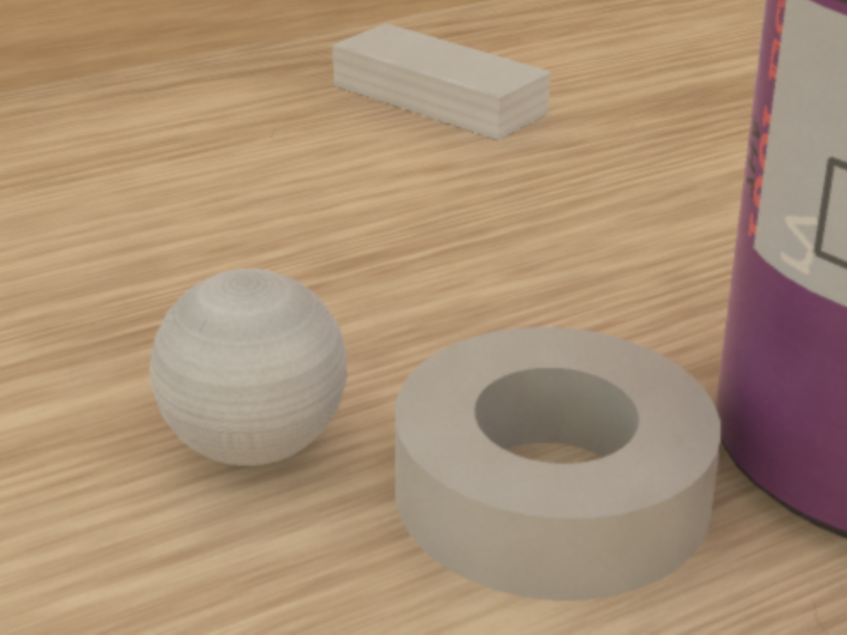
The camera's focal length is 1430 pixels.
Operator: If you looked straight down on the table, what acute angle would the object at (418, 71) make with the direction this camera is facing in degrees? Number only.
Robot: 51
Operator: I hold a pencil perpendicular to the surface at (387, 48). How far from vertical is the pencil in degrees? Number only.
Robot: 1
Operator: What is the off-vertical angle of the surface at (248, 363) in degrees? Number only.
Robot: 36
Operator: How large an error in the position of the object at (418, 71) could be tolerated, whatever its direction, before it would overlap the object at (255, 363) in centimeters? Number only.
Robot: 14
